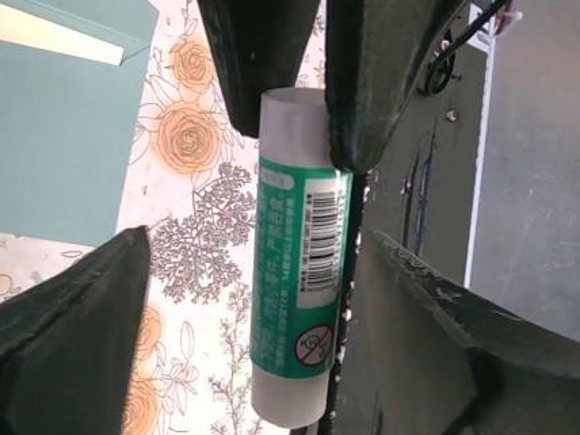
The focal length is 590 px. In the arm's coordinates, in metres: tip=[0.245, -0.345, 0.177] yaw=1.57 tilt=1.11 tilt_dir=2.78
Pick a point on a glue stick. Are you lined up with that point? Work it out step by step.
Glue stick: pixel (302, 187)
Going straight down, the gripper lands at: (251, 243)
Gap right in the image ≈ -0.014 m (measured parallel to the ground, though from here the point appears right of the landing spot)
Gap up in the image ≈ 0.011 m
Image right, in the arm's axes = (cos(yaw), sin(yaw)) = (cos(1.57), sin(1.57)) = (0.001, 1.000)
Image up, in the arm's axes = (-sin(yaw), cos(yaw)) = (-1.000, 0.001)
Move = gap right * image right + gap up * image up = -0.014 * (0.001, 1.000) + 0.011 * (-1.000, 0.001) = (-0.011, -0.014) m
Target = tip + move = (0.245, -0.345) + (-0.011, -0.014) = (0.234, -0.359) m
Length of the move = sqrt((-0.011)^2 + (-0.014)^2) = 0.018 m
Lined up (within 0.02 m)? 0.018 < 0.02, so yes
